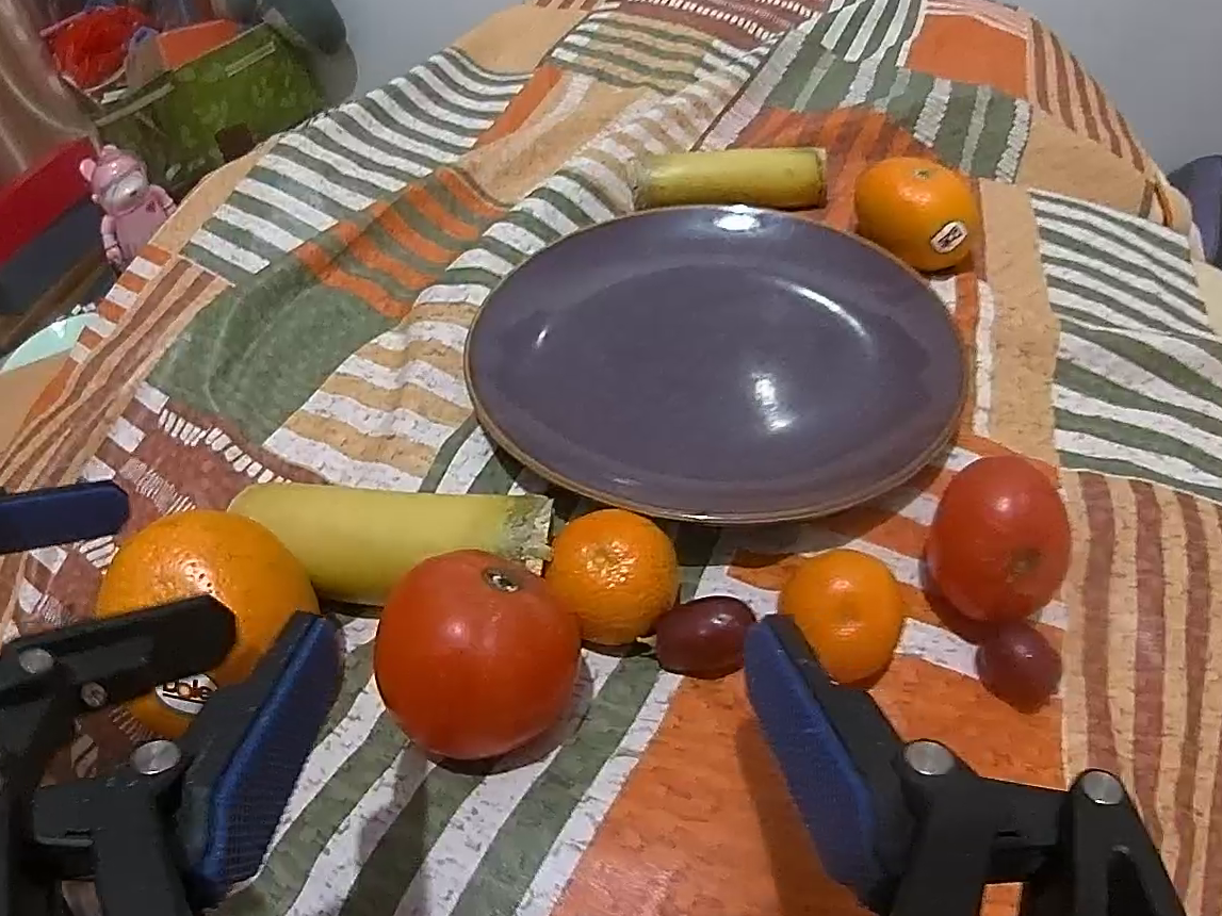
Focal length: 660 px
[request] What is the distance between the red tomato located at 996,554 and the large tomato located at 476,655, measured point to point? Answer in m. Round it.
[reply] 0.13 m
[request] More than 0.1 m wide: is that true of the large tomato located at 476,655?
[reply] No
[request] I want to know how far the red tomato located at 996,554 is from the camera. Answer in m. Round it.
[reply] 0.14 m
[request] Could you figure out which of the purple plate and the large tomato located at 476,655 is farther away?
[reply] The purple plate
